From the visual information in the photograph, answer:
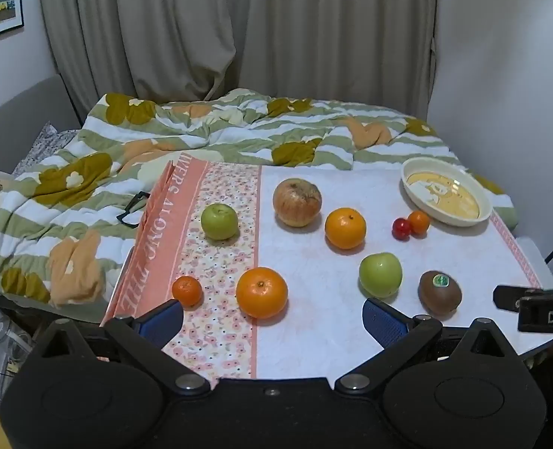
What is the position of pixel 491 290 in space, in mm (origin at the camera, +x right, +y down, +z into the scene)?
(325, 95, 321)

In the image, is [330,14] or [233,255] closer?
[233,255]

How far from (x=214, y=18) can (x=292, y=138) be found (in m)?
0.768

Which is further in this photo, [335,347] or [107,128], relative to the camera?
[107,128]

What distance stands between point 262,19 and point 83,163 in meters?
1.078

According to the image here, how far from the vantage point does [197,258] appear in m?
0.372

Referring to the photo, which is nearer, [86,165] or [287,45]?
[86,165]

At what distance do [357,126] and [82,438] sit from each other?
115.1cm

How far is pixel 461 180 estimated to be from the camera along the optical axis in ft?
1.645

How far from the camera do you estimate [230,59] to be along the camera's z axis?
1.195 m

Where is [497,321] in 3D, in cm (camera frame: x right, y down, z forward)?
(31.2, 13.1, 28.2)

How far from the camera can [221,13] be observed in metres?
1.036

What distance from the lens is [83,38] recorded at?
1.002 meters

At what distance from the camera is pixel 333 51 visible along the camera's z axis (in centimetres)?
127.9

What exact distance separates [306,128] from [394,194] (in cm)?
67.7

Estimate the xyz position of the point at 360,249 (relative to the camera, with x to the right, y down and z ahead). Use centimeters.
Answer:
(11.9, 3.5, 38.4)

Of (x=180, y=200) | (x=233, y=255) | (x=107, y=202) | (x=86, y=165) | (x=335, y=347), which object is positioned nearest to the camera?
(x=335, y=347)

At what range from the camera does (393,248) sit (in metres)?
0.387

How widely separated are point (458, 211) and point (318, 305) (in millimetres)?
339

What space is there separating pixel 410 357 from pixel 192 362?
25.9 centimetres

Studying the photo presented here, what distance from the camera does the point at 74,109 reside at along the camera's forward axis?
4.188 feet

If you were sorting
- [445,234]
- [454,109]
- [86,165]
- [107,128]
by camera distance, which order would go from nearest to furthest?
[445,234] < [86,165] < [107,128] < [454,109]

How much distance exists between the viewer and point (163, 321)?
11.6cm
